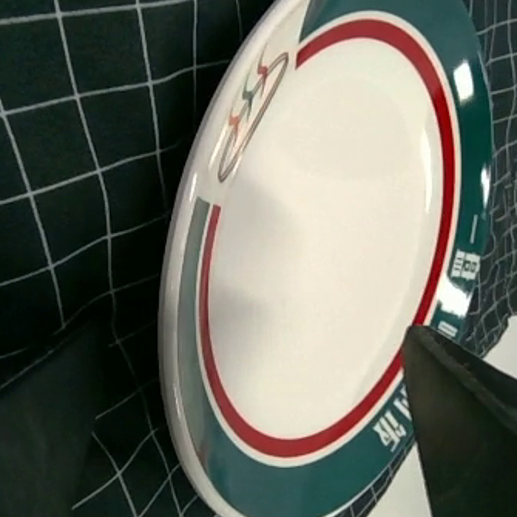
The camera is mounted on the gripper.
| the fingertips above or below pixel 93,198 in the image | below |
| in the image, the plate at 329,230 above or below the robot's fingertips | above |
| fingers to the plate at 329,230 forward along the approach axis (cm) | 6.3 |
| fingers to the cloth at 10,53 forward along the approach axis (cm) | 2.2 |
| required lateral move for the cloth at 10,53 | left |
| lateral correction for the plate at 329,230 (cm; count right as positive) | 2.4 |
